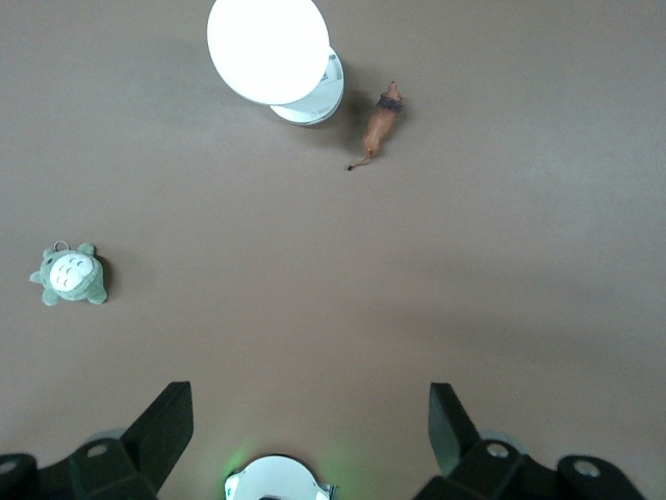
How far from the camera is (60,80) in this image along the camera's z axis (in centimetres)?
61.2

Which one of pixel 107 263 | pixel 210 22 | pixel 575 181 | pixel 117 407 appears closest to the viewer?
pixel 210 22

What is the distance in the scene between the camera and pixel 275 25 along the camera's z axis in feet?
1.251

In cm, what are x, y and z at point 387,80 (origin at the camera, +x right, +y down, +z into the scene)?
(7.6, -25.7, 59.6)

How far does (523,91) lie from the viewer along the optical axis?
23.26 inches

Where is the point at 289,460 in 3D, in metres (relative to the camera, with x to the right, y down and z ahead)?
(-0.083, 0.367, 0.714)

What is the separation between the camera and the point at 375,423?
2.313ft

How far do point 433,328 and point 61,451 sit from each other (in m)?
0.717

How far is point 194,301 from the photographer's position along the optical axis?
674mm

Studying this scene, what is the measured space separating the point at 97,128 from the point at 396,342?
0.587 m

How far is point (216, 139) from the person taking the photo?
2.038 ft

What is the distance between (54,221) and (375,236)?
52.4cm

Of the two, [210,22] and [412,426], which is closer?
[210,22]

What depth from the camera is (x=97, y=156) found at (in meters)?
0.632

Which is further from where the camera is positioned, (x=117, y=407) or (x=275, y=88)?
(x=117, y=407)

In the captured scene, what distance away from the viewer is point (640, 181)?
0.609 metres

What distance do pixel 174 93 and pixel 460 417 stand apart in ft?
2.089

